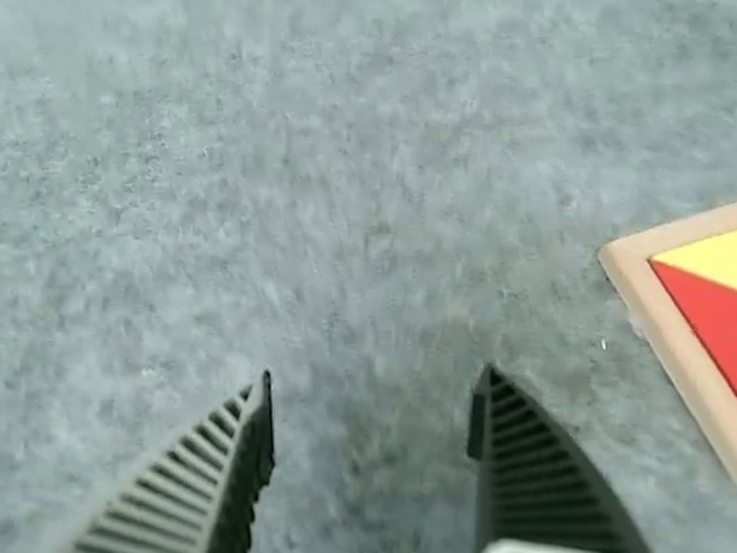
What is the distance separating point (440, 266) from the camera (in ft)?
0.658

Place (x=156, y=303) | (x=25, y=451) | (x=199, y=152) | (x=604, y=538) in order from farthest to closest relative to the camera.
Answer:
(x=199, y=152)
(x=156, y=303)
(x=25, y=451)
(x=604, y=538)

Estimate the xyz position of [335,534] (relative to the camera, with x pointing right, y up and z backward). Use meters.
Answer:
(-0.009, -0.067, -0.162)

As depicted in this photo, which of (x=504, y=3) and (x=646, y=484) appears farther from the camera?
(x=504, y=3)

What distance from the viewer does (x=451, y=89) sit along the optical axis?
0.236 m

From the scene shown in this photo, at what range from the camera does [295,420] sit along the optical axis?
175 mm

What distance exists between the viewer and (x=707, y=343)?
0.608ft

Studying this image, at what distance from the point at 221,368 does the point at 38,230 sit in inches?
3.14

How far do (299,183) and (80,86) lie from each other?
94mm

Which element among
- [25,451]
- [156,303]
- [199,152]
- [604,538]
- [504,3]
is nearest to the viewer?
[604,538]

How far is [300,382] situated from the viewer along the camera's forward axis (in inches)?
7.10

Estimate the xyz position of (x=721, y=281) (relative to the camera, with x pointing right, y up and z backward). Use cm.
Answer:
(10.5, -0.1, -19.5)

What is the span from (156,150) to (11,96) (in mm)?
64

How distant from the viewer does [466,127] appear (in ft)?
0.752

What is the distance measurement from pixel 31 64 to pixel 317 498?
0.197 m

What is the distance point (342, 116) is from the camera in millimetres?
230

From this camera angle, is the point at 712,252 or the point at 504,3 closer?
the point at 712,252

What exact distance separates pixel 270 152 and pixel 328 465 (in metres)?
0.110

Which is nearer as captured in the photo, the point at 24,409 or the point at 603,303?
the point at 24,409

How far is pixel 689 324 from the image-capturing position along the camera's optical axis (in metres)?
0.188

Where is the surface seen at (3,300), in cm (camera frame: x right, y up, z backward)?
(-11.2, -0.7, -18.7)

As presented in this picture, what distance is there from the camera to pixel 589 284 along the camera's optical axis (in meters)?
0.200

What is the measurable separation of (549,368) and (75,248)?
151mm
